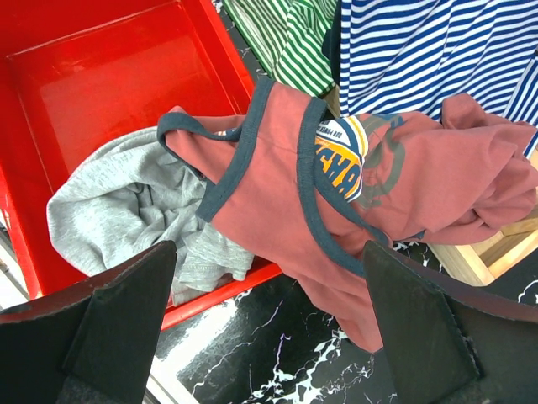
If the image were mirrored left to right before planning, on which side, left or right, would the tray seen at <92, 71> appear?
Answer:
right
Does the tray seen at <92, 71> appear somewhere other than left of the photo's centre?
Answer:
no
